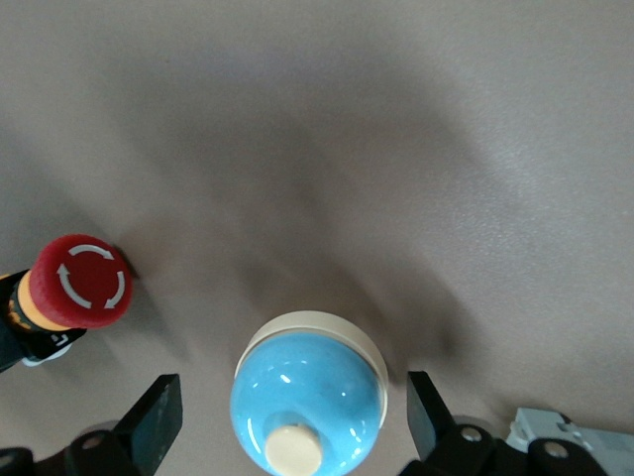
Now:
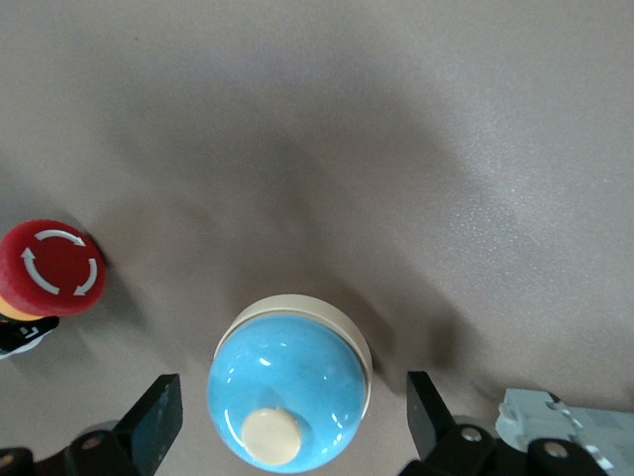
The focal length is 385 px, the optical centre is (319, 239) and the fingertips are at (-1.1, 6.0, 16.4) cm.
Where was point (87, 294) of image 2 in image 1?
[116, 306]
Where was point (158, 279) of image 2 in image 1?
[183, 291]
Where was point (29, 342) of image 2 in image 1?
[59, 350]
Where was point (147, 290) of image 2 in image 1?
[171, 301]
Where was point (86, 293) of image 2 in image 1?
[115, 305]
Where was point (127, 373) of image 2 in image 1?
[150, 379]
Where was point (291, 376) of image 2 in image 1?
[311, 393]
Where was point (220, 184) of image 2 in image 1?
[240, 192]
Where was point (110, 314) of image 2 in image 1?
[135, 323]
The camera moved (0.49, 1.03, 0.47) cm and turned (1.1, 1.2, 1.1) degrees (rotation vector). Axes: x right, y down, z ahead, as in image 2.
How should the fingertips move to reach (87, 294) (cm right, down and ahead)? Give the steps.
Same point in image 1: (116, 306)
Lens distortion: small
Without the rotation = (116, 306) rotated by (-1.1, -1.2, -1.1) degrees = (106, 318)
Disparity in y = 318 - 294 = 24 px
Pixels from centre = 318 - 239 = 79 px
Depth = (focal length * move down - pixels from centre * move ahead) / disparity = (385 * 1.03 - 79 * 0.47) / 24 = (396.55 - 37.13) / 24 = 359.42 / 24 = 15.0 cm
Right of the camera = (x - centre x) * depth / focal length = (87 - 319) * 15.0 / 385 = -9.0 cm
Down from the camera = (y - centre y) * depth / focal length = (294 - 239) * 15.0 / 385 = 2.1 cm
Offset = (right, down, depth) - fingertips = (-9.0, 2.1, 15.0) - (-1.1, 6.0, 16.4) = (-7.9, -3.9, -1.4) cm
Is that point where the fingertips would close? no
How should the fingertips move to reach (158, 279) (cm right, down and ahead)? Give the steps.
Same point in image 1: (183, 291)
Lens distortion: small
Without the rotation = (183, 291) rotated by (-1.1, -1.2, -1.1) degrees = (175, 302)
Disparity in y = 302 - 279 = 23 px
Pixels from centre = 302 - 239 = 63 px
Depth = (focal length * move down - pixels from centre * move ahead) / disparity = (385 * 1.03 - 63 * 0.47) / 23 = (396.55 - 29.61) / 23 = 366.94 / 23 = 16.0 cm
Right of the camera = (x - centre x) * depth / focal length = (158 - 319) * 16.0 / 385 = -6.7 cm
Down from the camera = (y - centre y) * depth / focal length = (279 - 239) * 16.0 / 385 = 1.7 cm
Offset = (right, down, depth) - fingertips = (-6.7, 1.7, 16.0) - (-1.1, 6.0, 16.4) = (-5.6, -4.3, -0.4) cm
Is that point where the fingertips would close? no
